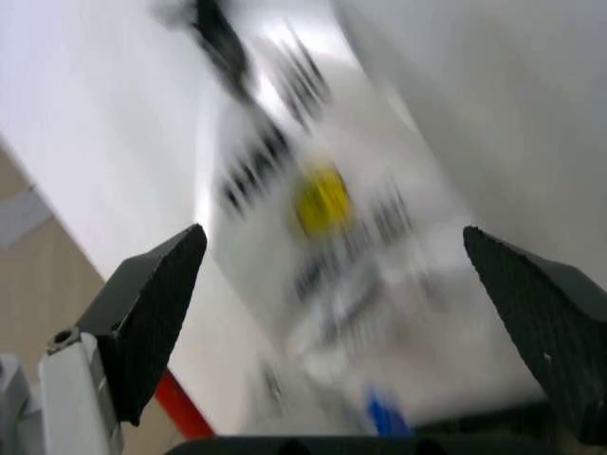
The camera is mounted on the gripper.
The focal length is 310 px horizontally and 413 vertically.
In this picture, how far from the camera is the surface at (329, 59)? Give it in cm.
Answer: 28.0 cm.
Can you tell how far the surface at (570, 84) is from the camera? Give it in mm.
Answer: 264 mm.
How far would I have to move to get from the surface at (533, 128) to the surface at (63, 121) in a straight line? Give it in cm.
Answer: 84.2 cm.
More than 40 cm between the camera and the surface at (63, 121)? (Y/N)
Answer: Y.
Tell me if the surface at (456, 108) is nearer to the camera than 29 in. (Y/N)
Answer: Y.
